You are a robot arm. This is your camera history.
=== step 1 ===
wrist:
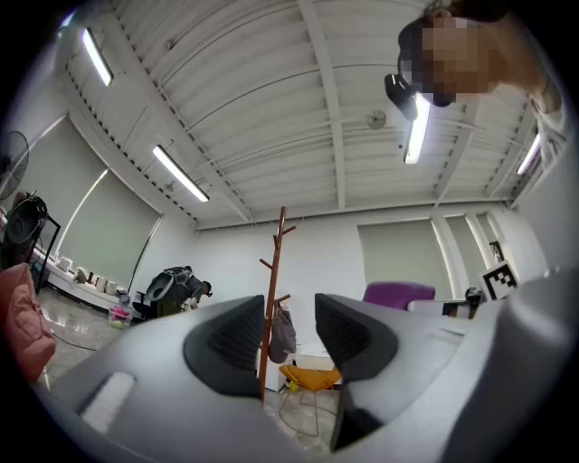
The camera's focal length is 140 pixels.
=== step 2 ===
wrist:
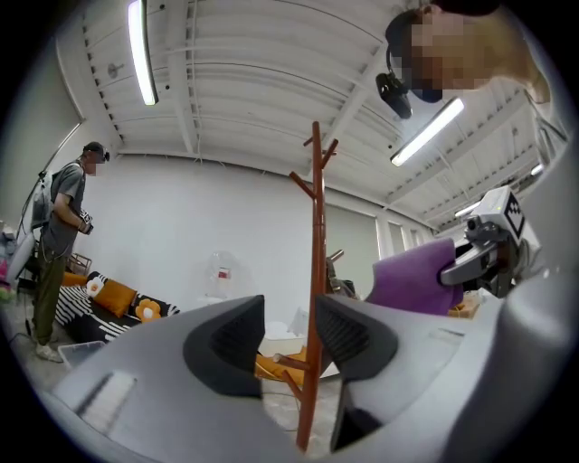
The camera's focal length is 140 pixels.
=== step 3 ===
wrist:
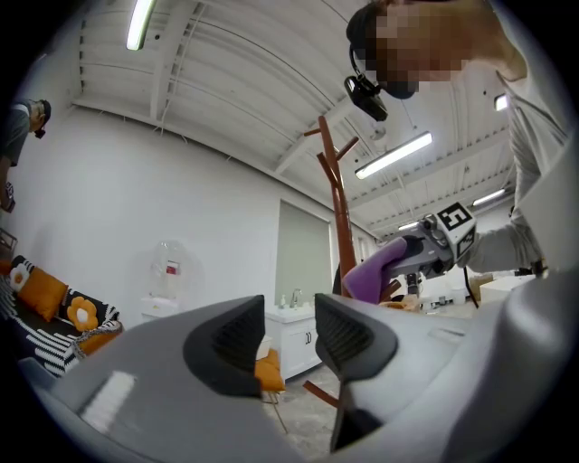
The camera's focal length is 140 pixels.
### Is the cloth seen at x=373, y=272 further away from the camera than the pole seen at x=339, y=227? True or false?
False

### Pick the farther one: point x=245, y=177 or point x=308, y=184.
Point x=308, y=184 is further away.

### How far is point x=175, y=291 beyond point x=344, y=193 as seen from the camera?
By about 1.8 ft.

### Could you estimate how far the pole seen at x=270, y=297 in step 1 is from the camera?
Roughly 2.0 ft.

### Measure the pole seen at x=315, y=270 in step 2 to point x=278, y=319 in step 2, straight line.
4.8 ft or so.

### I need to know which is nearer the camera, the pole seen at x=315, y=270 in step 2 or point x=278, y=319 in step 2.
the pole seen at x=315, y=270 in step 2

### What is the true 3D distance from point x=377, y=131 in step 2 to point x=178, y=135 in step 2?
Straight line: 9.2 ft.

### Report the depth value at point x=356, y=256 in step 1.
6.3 ft from the camera.

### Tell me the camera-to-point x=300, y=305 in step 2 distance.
5.0 ft from the camera.

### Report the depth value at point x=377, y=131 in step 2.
4.4 ft or so.

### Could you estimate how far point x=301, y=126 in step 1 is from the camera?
It's about 4.4 ft away.

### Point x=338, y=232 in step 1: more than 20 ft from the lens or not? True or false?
False

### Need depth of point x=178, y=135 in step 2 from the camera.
4.7 ft from the camera.

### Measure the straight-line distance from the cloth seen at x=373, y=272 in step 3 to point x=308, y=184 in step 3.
It comes to 7.9 ft.

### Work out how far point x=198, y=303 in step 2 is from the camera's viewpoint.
I'd say 3.5 ft.

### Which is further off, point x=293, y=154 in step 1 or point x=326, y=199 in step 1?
The more distant is point x=326, y=199 in step 1.

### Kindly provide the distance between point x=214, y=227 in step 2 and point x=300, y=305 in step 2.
Around 4.6 ft.

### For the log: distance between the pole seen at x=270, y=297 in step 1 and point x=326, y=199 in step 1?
It comes to 6.7 ft.

